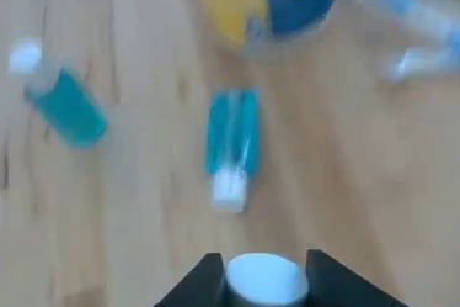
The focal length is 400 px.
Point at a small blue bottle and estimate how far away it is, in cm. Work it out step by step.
Position in the image: (57, 94)
Opposite edges: (13, 47), (96, 138)
Span in the image = sqrt((96 - 13)**2 + (138 - 47)**2) = 123 px
Real span ~ 8.8 cm
Distance = focal length * real span / span in the image = 400 * 8.8 / 123 = 28.6 cm
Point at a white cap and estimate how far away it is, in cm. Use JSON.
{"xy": [267, 280], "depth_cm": 9.6}
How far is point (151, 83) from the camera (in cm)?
33.4
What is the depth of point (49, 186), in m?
0.30
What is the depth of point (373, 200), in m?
0.26
